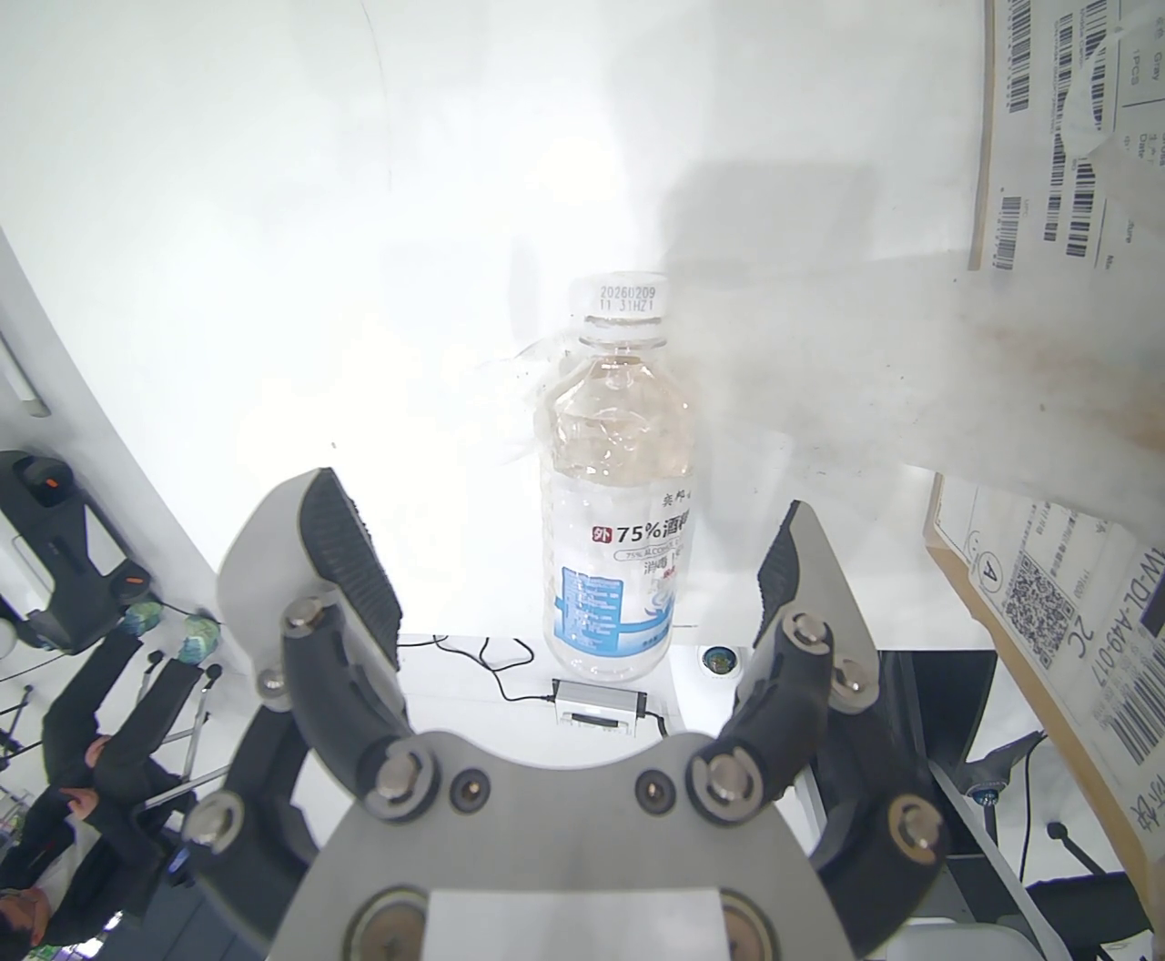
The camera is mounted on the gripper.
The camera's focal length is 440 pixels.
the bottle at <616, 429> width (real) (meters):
0.06
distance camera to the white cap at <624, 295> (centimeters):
14
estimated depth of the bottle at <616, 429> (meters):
0.16
